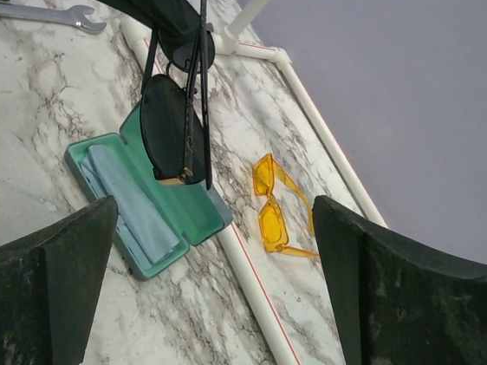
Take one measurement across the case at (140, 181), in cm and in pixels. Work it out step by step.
Real span ≈ 15.9 cm
Opposite edges: (109, 133), (187, 251)
Span in the image = √((187 - 109)² + (251 - 133)²) = 141 px
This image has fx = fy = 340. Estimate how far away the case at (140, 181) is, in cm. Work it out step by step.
Depth = focal length · real span / span in the image = 340 · 15.9 / 141 = 38.3 cm
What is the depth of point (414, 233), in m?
0.644
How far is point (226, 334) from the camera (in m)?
0.366
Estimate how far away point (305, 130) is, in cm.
71.0
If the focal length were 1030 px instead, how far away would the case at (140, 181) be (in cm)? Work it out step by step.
Depth = focal length · real span / span in the image = 1030 · 15.9 / 141 = 116.1 cm
